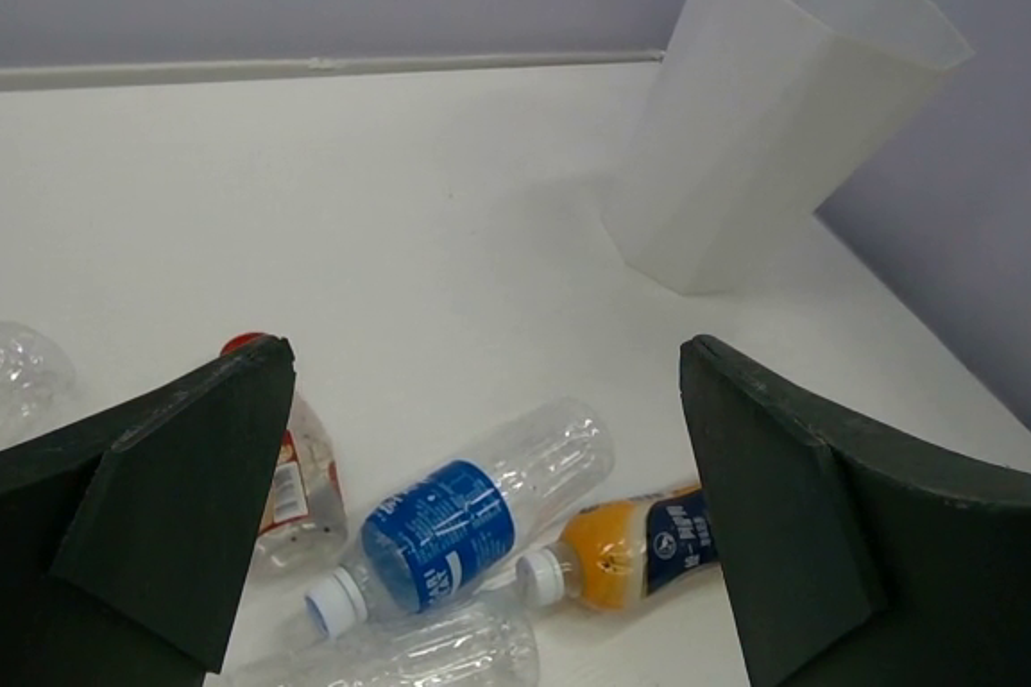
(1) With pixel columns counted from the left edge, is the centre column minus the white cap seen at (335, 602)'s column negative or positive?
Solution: positive
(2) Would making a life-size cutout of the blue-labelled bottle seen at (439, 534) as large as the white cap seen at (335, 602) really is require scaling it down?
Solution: yes
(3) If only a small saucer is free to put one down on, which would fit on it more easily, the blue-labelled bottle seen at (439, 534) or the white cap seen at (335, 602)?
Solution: the white cap
